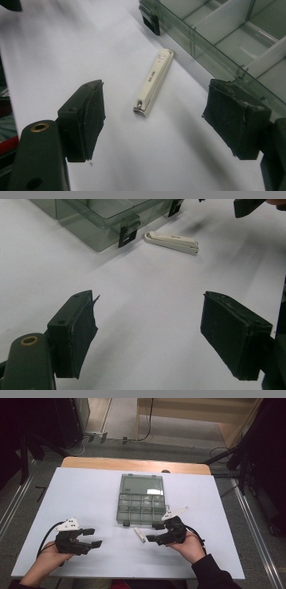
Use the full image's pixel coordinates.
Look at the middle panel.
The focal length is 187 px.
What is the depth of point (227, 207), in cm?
35.9
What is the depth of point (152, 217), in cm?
24.2
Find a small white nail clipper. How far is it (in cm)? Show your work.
Pixel: (170, 242)
Endpoints: (146, 233), (198, 248)
Size in the image = sqrt((198 - 146)^2 + (248 - 233)^2) = 54 px
Physical size: about 6.9 cm
Distance = focal length * physical size / size in the image = 187 * 6.9 / 54 = 23.9 cm
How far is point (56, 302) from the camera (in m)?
0.155
